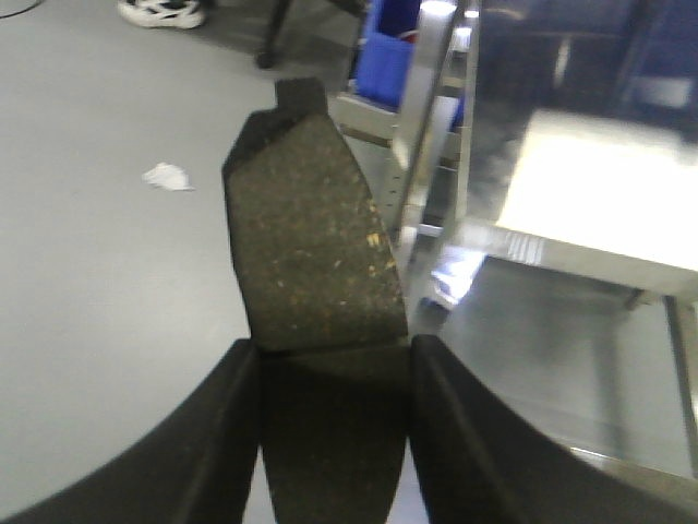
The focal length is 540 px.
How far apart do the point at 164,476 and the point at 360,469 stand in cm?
5.7

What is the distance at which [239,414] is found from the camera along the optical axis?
95mm

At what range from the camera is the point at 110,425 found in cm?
103.8

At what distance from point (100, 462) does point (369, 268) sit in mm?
1058

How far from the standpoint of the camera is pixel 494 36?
0.580 meters

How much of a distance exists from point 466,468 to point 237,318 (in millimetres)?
1143

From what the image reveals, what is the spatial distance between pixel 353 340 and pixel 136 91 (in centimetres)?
158.7

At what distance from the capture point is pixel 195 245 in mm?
1275

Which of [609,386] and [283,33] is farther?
[283,33]

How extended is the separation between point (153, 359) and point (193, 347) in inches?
3.24

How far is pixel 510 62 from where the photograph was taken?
1.786ft

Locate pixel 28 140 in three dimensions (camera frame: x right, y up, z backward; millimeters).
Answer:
(-789, 252, -1393)

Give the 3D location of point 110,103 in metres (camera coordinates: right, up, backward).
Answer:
(-0.622, 0.373, -1.494)

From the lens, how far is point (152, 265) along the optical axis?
1.232m

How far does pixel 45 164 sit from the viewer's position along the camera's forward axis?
135.7 cm

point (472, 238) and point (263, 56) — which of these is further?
point (263, 56)

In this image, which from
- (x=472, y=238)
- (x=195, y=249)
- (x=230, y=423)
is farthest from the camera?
(x=195, y=249)

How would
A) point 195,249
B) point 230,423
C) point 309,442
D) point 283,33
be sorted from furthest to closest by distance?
point 283,33
point 195,249
point 309,442
point 230,423

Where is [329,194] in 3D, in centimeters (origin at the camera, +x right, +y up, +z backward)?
(-0.1, 0.9, -11.7)

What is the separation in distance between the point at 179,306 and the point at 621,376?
1.009 m

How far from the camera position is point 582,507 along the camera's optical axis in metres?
0.063

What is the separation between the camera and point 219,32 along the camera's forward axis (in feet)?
5.597

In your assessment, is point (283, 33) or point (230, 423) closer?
point (230, 423)
